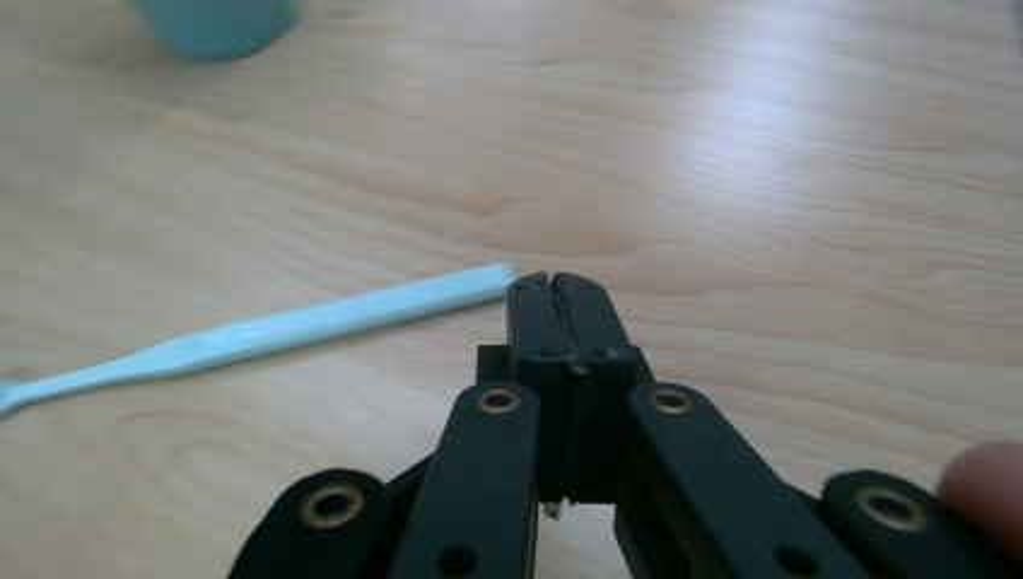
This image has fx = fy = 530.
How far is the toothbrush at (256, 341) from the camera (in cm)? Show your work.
Actual span ≈ 1.3 cm
Opposite edges: (251, 318), (260, 356)
Apparent span = sqrt((260 - 251)^2 + (356 - 318)^2) = 39 px
Distance = focal length * actual span / apparent span = 530 * 1.3 / 39 = 17.7 cm
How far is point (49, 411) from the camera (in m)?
0.157
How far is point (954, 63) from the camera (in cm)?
25.7
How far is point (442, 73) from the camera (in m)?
0.253
